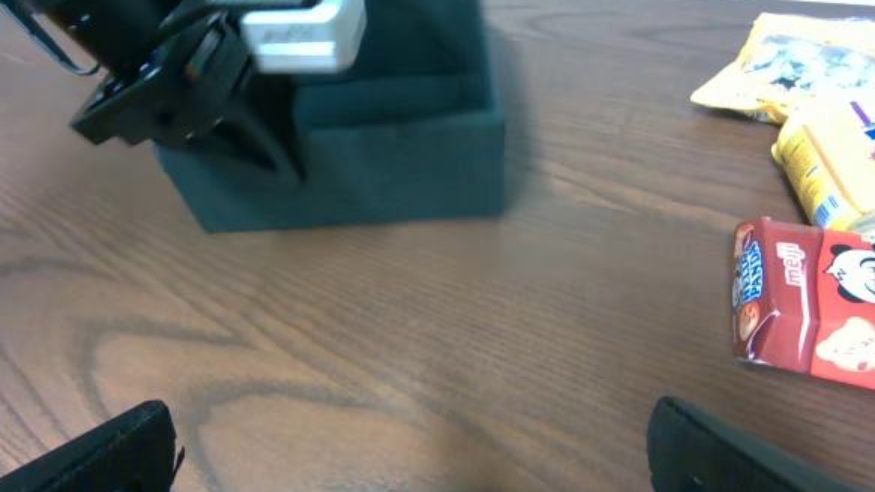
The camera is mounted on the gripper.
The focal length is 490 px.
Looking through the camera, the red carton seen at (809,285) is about 0.20 meters away.
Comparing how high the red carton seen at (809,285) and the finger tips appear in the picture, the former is higher.
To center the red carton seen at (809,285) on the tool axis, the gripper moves 0.17 meters to the right and 0.02 meters down.
